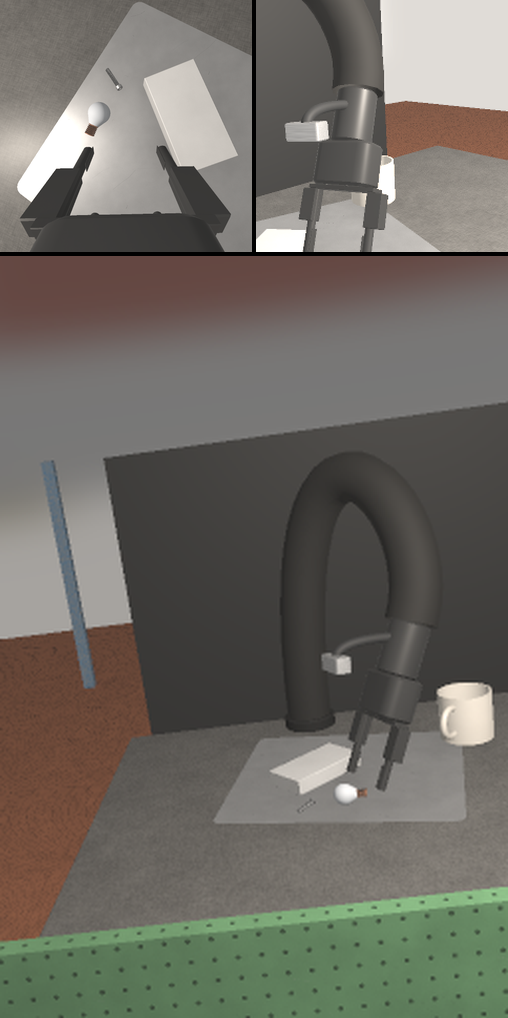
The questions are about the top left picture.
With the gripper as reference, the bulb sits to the left.
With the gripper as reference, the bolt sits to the left.
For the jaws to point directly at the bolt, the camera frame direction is up.
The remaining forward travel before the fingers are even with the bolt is 0.047 meters.
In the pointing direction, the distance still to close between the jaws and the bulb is 0.005 meters.
